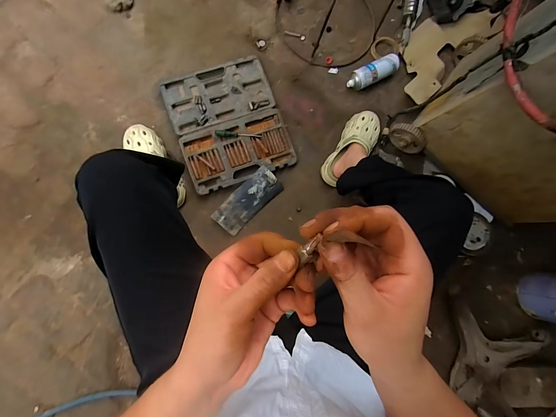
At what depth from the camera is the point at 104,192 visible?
0.436 meters

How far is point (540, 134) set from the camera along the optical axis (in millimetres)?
659

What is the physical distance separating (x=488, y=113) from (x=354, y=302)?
75.0 centimetres

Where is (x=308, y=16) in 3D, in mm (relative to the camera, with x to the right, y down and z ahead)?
(108, -684, 1041)

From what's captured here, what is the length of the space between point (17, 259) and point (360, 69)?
120.6 cm

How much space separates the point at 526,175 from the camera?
777mm

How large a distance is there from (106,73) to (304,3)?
719mm

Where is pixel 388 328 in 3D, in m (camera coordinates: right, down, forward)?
(0.071, 0.077, 0.190)

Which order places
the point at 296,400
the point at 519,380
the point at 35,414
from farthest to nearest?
the point at 519,380, the point at 35,414, the point at 296,400

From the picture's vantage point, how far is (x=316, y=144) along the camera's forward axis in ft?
3.257

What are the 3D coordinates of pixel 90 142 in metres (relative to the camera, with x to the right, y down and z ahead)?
(-0.586, -0.205, 0.913)

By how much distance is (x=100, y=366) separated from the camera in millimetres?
838

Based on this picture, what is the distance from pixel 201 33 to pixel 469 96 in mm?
842

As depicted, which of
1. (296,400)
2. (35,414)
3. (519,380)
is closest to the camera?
(296,400)

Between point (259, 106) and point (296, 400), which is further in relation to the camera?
point (259, 106)

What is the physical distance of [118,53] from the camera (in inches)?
37.77

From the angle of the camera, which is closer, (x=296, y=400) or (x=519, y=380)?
(x=296, y=400)

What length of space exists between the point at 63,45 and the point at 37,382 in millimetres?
1009

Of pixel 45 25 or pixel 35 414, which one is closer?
pixel 35 414

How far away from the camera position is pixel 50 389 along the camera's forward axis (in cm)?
80.4

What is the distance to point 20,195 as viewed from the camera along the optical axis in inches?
34.21

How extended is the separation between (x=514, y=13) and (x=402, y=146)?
0.428m

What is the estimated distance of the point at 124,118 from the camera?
93.3 cm
